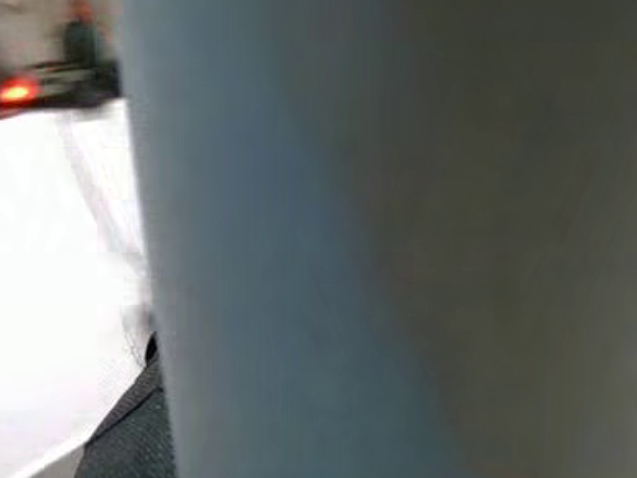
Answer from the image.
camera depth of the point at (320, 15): 4 cm.
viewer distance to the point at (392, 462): 5 cm.
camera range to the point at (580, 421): 5 cm.
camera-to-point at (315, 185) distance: 5 cm.
